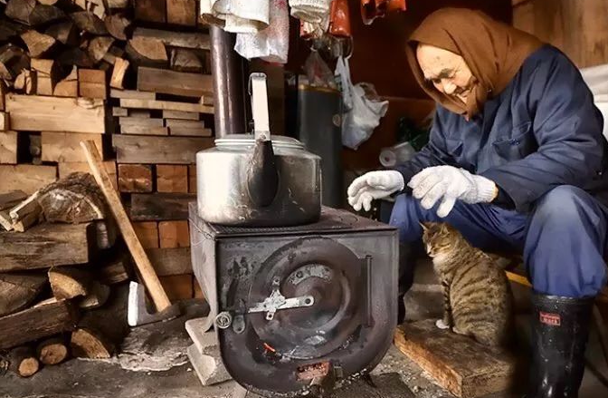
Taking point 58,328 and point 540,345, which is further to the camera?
point 58,328

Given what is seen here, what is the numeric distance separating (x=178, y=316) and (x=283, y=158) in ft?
6.08

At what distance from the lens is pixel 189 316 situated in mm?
2809

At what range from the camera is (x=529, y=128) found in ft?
5.85

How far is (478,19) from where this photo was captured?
187 centimetres

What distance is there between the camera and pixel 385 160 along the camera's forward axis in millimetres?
3675

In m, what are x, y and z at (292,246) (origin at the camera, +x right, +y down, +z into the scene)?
(-0.03, 0.13, 1.25)

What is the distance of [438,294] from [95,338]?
2.05 m

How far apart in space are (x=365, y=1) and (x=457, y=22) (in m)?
0.96

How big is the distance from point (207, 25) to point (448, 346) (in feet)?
7.59

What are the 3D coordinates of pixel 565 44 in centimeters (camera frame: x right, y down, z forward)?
(230, -135, 406)

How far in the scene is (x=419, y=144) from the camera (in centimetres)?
369

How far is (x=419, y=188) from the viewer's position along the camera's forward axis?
1.55m

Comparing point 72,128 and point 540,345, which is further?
point 72,128

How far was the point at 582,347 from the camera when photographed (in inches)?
58.0

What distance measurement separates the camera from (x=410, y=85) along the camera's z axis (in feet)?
15.0

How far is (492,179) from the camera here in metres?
1.56

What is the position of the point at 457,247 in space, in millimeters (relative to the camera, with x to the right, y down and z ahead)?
(718, 228, 2133)

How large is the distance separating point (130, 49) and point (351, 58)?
6.93ft

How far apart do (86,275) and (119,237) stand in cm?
38

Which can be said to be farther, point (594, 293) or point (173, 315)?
point (173, 315)

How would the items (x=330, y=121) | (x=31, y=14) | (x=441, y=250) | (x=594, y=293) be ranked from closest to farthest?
1. (x=594, y=293)
2. (x=441, y=250)
3. (x=31, y=14)
4. (x=330, y=121)

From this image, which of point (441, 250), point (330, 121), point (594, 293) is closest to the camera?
point (594, 293)
